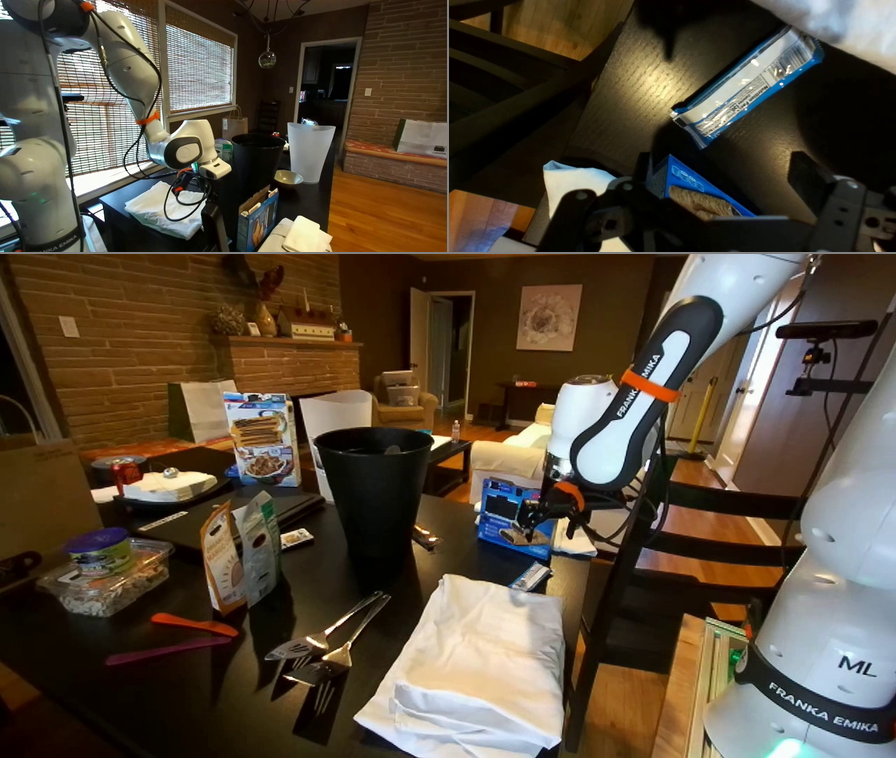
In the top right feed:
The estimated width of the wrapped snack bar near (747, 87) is 1.7 inches.
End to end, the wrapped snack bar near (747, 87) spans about 5.4 inches.
